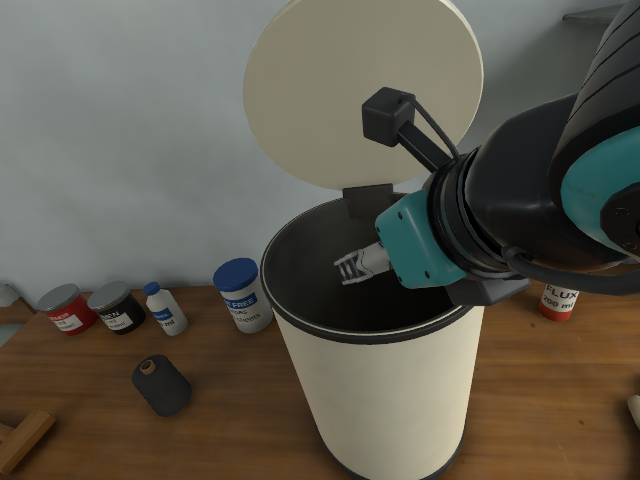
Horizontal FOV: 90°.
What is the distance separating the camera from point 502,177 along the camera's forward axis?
12.1 centimetres

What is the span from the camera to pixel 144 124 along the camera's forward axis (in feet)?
2.139

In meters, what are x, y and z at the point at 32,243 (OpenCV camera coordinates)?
(-0.802, 0.010, 0.897)

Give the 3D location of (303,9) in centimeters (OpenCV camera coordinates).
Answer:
(-1.4, -19.0, 26.6)

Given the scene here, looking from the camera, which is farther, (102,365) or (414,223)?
(102,365)

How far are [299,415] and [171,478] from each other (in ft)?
0.732

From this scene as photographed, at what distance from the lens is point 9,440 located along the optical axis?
57.7 centimetres

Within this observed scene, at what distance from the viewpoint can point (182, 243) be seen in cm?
83.2

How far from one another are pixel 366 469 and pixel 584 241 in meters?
0.447

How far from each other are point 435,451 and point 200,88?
68.7cm

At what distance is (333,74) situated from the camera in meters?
0.312

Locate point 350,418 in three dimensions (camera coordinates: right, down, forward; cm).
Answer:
(3.4, 19.7, 35.5)

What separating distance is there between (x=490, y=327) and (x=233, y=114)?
2.150 ft

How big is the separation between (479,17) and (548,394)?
23.78 inches

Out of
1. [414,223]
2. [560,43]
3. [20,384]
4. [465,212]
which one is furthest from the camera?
[20,384]

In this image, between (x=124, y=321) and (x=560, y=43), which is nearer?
(x=560, y=43)

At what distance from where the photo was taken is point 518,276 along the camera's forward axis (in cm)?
16.5

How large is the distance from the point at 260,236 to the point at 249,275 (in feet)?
0.479

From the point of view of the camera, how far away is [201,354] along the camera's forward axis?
71.3cm

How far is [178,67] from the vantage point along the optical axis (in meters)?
0.580

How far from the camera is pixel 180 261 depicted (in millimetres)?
872

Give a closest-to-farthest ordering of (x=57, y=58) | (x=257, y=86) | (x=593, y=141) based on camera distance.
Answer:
(x=593, y=141), (x=257, y=86), (x=57, y=58)
